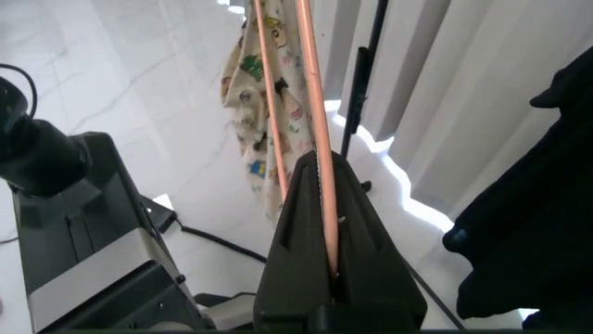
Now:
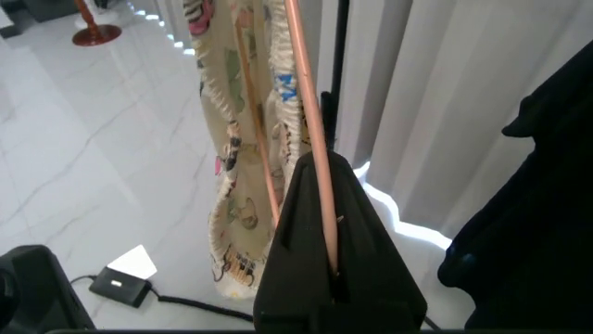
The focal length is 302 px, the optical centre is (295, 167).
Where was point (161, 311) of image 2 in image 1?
[183, 239]
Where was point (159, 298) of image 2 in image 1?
[182, 228]
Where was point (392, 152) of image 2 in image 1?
[418, 125]
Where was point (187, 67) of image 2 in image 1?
[228, 25]
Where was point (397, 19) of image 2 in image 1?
out of view
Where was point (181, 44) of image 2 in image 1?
[224, 1]
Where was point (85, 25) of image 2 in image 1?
out of view
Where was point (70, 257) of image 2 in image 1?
hidden
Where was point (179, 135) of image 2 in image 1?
[214, 88]
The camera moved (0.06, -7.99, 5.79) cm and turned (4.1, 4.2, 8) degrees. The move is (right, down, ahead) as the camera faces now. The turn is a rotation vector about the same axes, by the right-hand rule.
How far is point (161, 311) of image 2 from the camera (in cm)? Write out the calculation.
In image 1: (183, 239)
Lens distortion: small
With the camera's turn undone = (183, 239) rotated by (-4.1, -4.2, -8) degrees = (168, 282)
Shift in y = 282 - 311 = -29 px
Pixels from centre = 282 - 167 = 115 px
Depth = (focal length × move down - pixels from centre × move ahead) / shift = (302 × (-7.99) - 115 × 5.79) / (-29) = (-2412.98 - 665.85) / (-29) = -3078.83 / (-29) = 106.2 cm
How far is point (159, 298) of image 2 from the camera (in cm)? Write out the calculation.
In image 1: (182, 228)
Lens distortion: small
With the camera's turn undone = (182, 228) rotated by (-4.1, -4.2, -8) degrees = (165, 271)
Shift in y = 271 - 298 = -27 px
Pixels from centre = 271 - 167 = 104 px
Depth = (focal length × move down - pixels from centre × move ahead) / shift = (302 × (-7.99) - 104 × 5.79) / (-27) = (-2412.98 - 602.16) / (-27) = -3015.14 / (-27) = 111.7 cm
